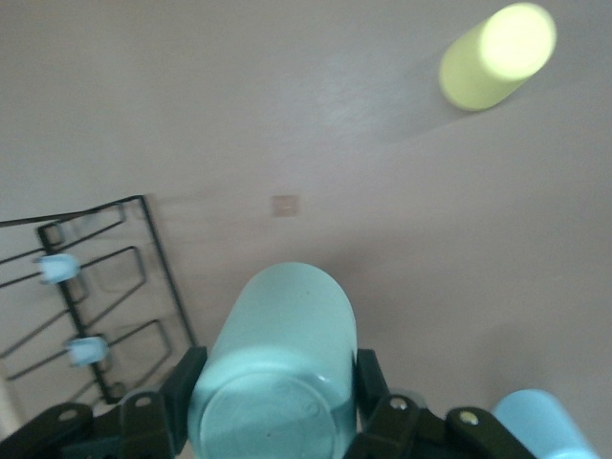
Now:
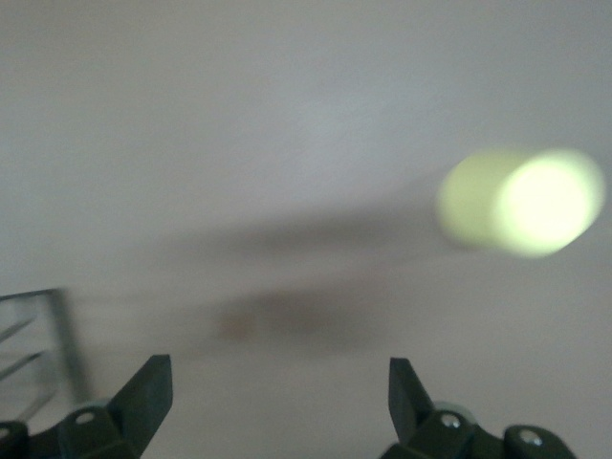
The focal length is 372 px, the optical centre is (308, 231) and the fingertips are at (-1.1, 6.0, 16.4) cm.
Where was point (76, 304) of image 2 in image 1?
[158, 206]
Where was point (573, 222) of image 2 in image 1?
[539, 50]
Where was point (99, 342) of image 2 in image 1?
[179, 235]
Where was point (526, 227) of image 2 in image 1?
[504, 60]
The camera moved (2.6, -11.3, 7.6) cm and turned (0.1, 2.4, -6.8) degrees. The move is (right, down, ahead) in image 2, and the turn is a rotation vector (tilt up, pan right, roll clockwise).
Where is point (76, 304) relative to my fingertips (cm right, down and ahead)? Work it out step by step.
In image 1: (158, 206)
Lens distortion: small
Without the rotation = (158, 206) rotated by (-0.1, -2.4, 6.8) degrees = (144, 187)
Parallax in y = 187 - 304 = -117 px
Pixels from centre = 187 - 231 = -44 px
Depth = (focal length × move down - pixels from centre × move ahead) / parallax = (372 × (-11.3) - (-44) × 7.6) / (-117) = (-4203.6 - (-334.4)) / (-117) = -3869.2 / (-117) = 33.1 cm
Right of the camera ≈ -20.9 cm
Down from the camera ≈ 6.6 cm
Offset = (right, down, depth) - fingertips = (-20.9, 6.6, 33.1) - (-1.1, 6.0, 16.4) = (-19.8, 0.6, 16.7) cm
Between the fingers? no
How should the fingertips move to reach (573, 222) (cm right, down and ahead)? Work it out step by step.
In image 1: (539, 50)
Lens distortion: small
Without the rotation = (539, 50) rotated by (-0.1, -2.4, 6.8) degrees = (537, 82)
Parallax in y = 82 - 222 = -140 px
Pixels from centre = 82 - 231 = -149 px
Depth = (focal length × move down - pixels from centre × move ahead) / parallax = (372 × (-11.3) - (-149) × 7.6) / (-140) = (-4203.6 - (-1132.4)) / (-140) = -3071.2 / (-140) = 21.9 cm
Right of the camera ≈ 15.8 cm
Down from the camera ≈ -0.5 cm
Offset = (right, down, depth) - fingertips = (15.8, -0.5, 21.9) - (-1.1, 6.0, 16.4) = (16.9, -6.5, 5.5) cm
Between the fingers? no
